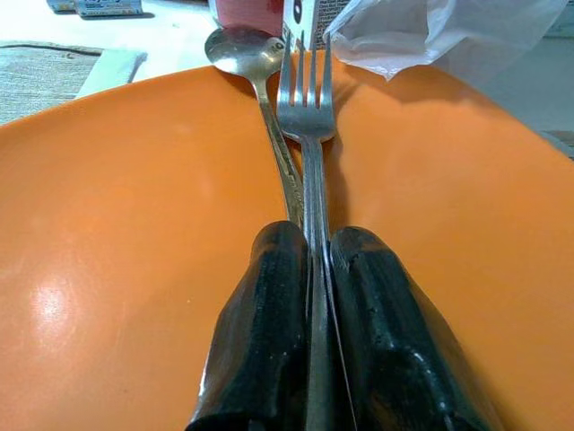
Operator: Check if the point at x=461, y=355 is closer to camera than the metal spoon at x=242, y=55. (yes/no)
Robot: Yes.
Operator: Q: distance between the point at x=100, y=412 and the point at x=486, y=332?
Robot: 9.5 cm.
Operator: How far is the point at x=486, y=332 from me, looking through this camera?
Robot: 9.4 cm.
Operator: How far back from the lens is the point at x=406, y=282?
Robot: 7.1 cm.
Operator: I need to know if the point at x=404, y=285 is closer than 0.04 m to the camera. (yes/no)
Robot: No.
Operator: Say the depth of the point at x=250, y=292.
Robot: 7.2 cm.
